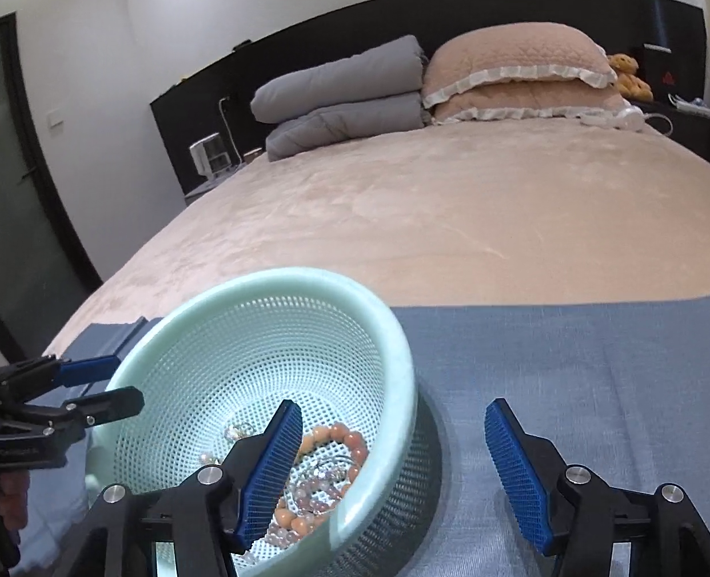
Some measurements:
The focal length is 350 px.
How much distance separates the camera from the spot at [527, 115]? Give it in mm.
928 mm
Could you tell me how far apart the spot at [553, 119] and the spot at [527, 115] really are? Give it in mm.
85 mm
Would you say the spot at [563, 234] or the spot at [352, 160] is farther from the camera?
the spot at [352, 160]
